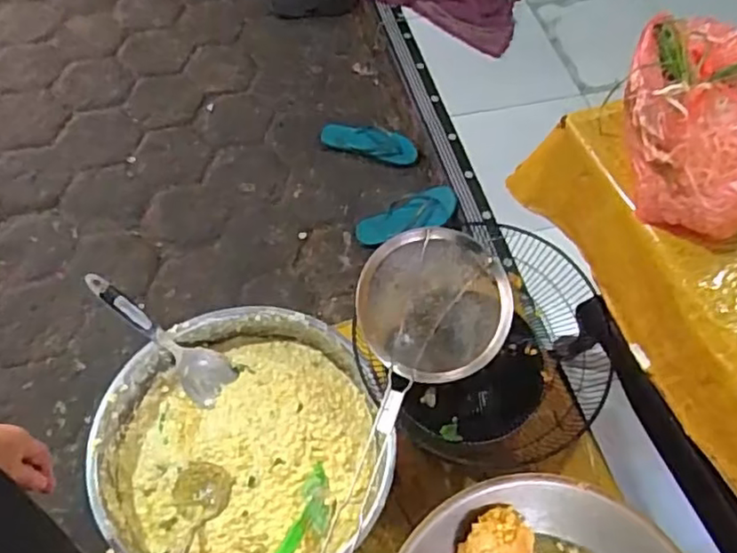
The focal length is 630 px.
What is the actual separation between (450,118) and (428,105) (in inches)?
3.14

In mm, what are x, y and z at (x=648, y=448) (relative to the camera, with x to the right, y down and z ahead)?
(531, 326, 1190)

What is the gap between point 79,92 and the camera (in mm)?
1709

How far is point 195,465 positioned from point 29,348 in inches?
27.43

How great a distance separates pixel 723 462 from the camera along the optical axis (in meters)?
0.739

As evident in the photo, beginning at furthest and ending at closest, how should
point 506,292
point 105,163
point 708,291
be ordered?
point 105,163 > point 506,292 > point 708,291

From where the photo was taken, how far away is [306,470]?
33.92 inches

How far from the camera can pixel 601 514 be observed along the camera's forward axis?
27.64 inches

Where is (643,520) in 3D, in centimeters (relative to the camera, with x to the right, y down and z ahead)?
(30.5, 27.1, 69.6)

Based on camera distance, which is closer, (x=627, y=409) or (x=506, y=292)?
(x=506, y=292)

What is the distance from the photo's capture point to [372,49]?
1.830 meters

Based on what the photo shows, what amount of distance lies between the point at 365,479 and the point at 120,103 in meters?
1.301

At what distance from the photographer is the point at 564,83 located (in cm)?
162.0

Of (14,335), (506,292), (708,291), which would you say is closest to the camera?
(708,291)

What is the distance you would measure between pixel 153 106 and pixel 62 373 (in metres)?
0.767

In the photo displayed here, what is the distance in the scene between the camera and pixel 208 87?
1.767 metres

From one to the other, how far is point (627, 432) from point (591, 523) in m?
0.553

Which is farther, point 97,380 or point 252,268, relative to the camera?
point 252,268

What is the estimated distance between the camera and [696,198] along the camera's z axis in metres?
0.682

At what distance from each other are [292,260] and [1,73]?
3.277 ft

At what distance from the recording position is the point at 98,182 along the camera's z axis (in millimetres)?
1582

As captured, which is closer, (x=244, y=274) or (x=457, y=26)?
(x=244, y=274)

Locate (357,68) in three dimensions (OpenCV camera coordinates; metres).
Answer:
(-0.031, -0.604, 1.838)
